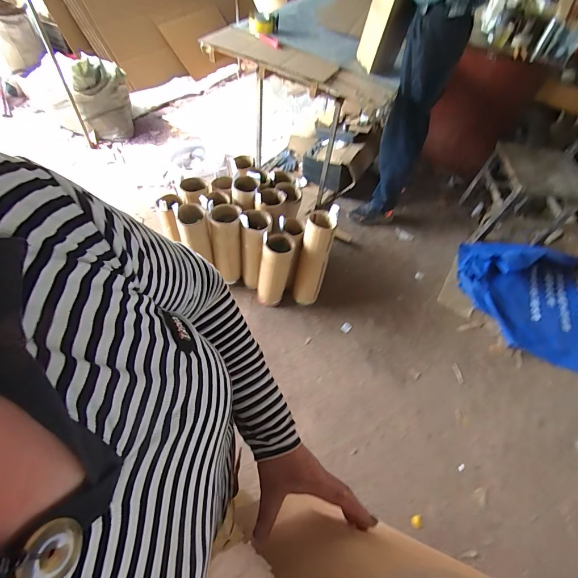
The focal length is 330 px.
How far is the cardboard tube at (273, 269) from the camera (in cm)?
148.2
